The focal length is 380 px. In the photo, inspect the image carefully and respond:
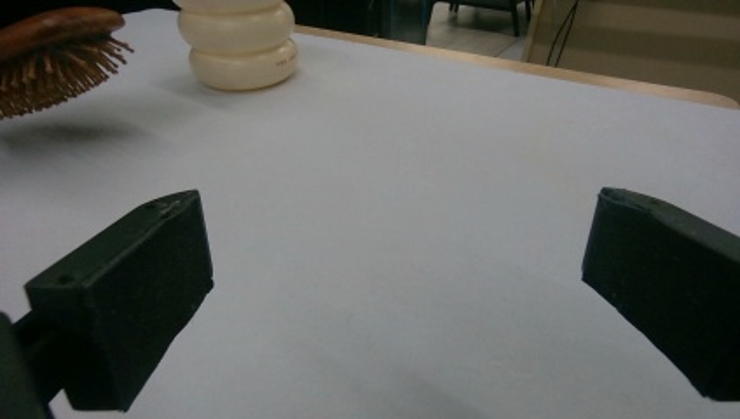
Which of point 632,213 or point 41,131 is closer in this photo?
point 632,213

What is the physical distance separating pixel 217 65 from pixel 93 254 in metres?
0.319

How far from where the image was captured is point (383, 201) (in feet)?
0.724

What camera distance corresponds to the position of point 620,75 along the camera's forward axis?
1.300 meters

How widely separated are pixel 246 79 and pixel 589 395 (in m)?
0.335

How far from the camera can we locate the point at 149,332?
68 millimetres

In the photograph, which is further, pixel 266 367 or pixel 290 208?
pixel 290 208

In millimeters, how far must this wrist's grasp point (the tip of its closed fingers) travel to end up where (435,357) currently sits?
61

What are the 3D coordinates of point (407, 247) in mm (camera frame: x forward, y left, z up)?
(191, -19, -19)

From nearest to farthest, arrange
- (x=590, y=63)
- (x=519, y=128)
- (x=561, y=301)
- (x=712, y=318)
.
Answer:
(x=712, y=318) → (x=561, y=301) → (x=519, y=128) → (x=590, y=63)

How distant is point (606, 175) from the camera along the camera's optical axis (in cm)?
23.8

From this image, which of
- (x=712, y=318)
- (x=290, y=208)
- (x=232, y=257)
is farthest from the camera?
(x=290, y=208)

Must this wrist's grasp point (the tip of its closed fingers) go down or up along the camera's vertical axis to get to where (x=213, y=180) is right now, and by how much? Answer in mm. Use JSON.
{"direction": "up", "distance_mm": 24}

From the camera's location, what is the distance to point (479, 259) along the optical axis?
184 millimetres

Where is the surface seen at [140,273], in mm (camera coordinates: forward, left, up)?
(66, 40, -11)

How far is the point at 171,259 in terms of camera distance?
75mm

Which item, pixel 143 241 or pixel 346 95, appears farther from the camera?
pixel 346 95

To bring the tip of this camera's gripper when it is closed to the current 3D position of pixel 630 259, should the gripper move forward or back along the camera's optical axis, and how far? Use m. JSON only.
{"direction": "back", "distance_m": 0.032}

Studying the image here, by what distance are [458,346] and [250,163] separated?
0.586 ft

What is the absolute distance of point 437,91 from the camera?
1.146ft

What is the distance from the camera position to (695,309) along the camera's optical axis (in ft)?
0.225

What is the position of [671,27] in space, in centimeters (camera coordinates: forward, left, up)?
(117.1, -93.7, 56.5)

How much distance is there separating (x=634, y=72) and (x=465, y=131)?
1346 millimetres

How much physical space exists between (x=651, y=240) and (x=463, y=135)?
216 mm

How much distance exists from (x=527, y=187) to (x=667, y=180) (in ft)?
0.290

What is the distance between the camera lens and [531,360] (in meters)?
0.142

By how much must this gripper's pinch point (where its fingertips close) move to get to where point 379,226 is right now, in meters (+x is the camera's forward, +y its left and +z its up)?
(0.092, 0.003, -0.003)
